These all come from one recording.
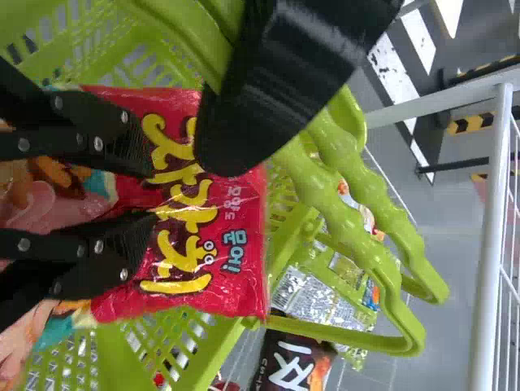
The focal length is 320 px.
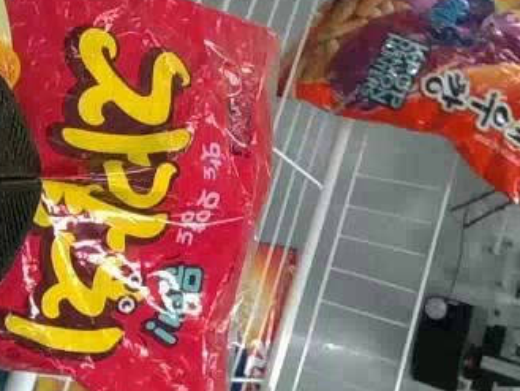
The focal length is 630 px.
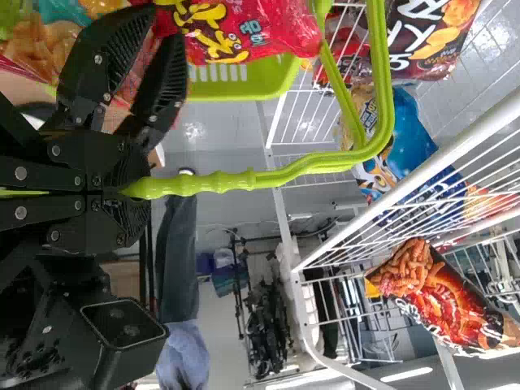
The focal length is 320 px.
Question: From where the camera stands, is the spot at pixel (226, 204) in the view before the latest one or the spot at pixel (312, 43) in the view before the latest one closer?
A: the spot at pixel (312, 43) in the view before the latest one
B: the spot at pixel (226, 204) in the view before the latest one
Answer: B

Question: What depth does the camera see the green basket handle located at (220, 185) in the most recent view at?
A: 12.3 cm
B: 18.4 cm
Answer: B

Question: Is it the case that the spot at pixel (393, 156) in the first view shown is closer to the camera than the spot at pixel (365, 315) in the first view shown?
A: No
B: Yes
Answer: A

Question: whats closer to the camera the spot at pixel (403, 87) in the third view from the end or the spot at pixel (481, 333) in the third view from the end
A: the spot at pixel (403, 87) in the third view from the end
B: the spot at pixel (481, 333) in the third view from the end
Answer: B

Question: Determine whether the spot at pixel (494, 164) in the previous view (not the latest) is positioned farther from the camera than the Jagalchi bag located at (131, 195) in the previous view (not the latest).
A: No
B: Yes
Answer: B

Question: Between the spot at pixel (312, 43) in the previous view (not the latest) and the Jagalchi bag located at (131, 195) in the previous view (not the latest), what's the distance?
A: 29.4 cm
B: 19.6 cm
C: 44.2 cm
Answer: A

